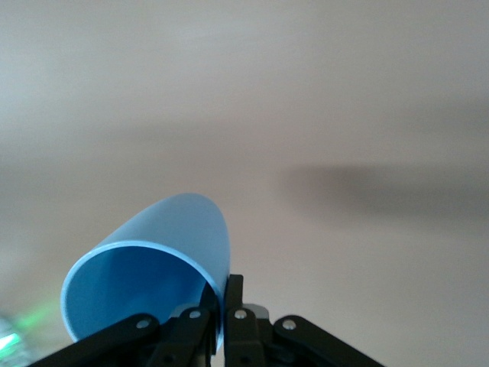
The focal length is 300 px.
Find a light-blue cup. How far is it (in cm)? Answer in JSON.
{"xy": [153, 267], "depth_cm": 19.3}
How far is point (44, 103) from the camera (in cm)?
49.4
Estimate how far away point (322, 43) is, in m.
0.321
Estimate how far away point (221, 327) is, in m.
0.137
